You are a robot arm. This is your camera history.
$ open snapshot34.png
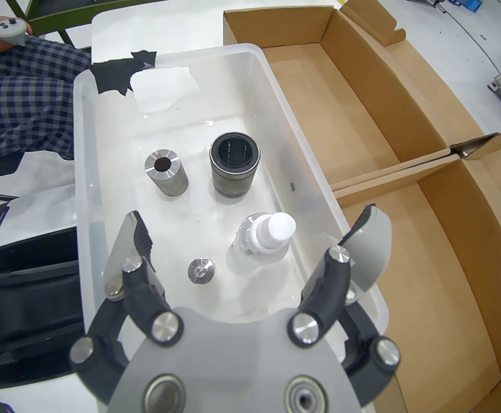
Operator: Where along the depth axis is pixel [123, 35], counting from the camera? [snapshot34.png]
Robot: 33.9 centimeters
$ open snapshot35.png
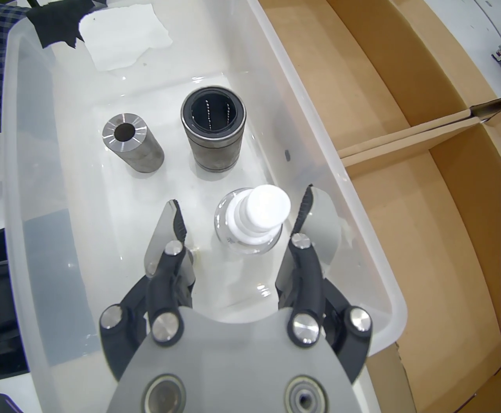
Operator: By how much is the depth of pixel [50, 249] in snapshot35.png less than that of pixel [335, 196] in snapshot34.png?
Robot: 5.6 centimeters
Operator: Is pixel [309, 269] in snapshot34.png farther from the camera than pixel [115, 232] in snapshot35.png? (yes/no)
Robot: Yes
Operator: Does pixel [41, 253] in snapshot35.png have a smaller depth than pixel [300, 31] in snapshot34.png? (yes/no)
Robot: Yes
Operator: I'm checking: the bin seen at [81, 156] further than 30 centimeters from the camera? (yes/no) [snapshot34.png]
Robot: No
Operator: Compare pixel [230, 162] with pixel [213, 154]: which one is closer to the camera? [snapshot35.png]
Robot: Pixel [213, 154]
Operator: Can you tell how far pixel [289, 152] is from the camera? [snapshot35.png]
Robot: 15.9 centimeters
